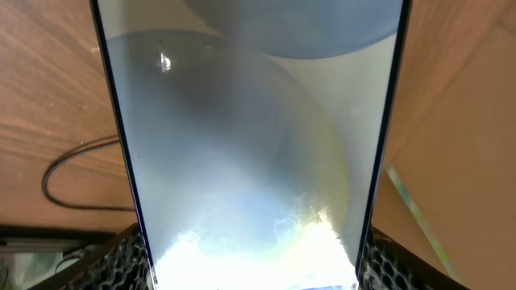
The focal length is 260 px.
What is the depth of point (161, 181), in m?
0.079
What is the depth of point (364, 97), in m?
0.069
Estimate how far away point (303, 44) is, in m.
0.064
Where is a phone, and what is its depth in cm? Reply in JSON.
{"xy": [251, 80], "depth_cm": 6.7}
